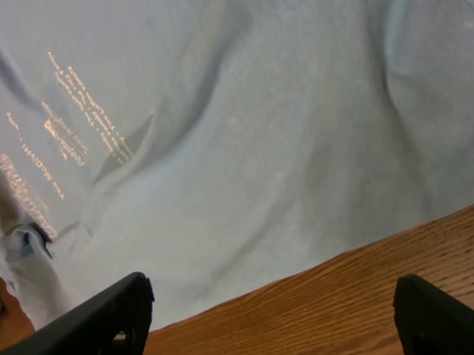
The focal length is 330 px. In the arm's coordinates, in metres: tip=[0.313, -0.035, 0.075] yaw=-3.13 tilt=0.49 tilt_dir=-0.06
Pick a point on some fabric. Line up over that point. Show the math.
Fabric: pixel (224, 130)
Where the gripper would land: (354, 182)
Error right in the picture ≈ -0.078 m
Error up in the picture ≈ 0.015 m
Picture right, in the arm's axes = (cos(yaw), sin(yaw)) = (cos(-3.13), sin(-3.13)) = (-1.000, -0.012)
Picture up, in the arm's axes = (-sin(yaw), cos(yaw)) = (0.012, -1.000)
Move = error right * picture right + error up * picture up = -0.078 * (-1.000, -0.012) + 0.015 * (0.012, -1.000) = (0.078, -0.014) m
Target = tip + move = (0.313, -0.035) + (0.078, -0.014) = (0.391, -0.049) m
Length of the move = sqrt(0.078^2 + (-0.014)^2) = 0.079 m
Already lined up (within 0.02 m)? 0.079 >= 0.02, so no
